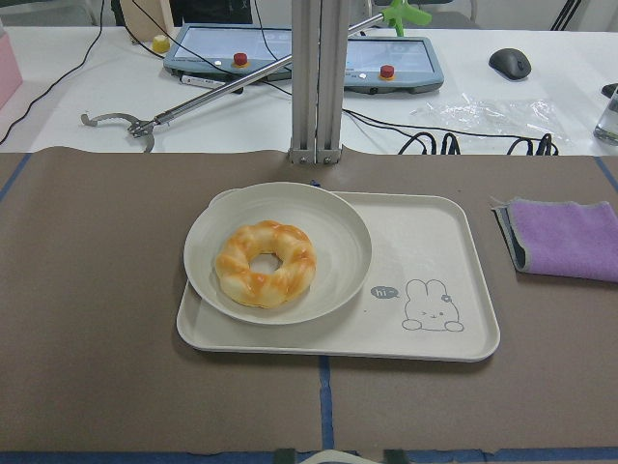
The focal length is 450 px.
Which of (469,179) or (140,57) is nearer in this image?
(469,179)

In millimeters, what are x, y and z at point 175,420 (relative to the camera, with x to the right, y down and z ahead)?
(-112, 156, 375)

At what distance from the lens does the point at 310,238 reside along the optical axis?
0.514 metres

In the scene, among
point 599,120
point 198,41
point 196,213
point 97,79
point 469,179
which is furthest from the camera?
point 198,41

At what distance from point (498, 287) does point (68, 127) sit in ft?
2.652

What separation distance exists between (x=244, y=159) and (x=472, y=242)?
31.9cm

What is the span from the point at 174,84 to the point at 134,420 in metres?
0.782

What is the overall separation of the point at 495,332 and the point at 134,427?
33.4cm

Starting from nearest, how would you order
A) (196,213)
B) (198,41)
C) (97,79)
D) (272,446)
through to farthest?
(272,446) < (196,213) < (97,79) < (198,41)

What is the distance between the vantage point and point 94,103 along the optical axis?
91.7cm

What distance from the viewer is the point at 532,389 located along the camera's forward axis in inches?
15.76

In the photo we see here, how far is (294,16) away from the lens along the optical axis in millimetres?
484

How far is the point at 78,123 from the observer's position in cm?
86.7

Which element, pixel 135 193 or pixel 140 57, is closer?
pixel 135 193

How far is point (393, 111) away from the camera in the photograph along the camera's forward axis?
0.913 meters

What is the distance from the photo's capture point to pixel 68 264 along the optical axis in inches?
19.27

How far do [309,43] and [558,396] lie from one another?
43.2cm

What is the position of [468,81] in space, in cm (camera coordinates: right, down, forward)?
(35.8, -34.3, 100.8)

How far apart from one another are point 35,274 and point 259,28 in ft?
2.781

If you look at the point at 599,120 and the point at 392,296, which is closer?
the point at 392,296

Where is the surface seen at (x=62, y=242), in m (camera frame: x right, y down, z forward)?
(-0.282, 0.009, 0.512)

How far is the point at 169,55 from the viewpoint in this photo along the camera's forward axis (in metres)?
1.002

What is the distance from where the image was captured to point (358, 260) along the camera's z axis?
48.4 centimetres
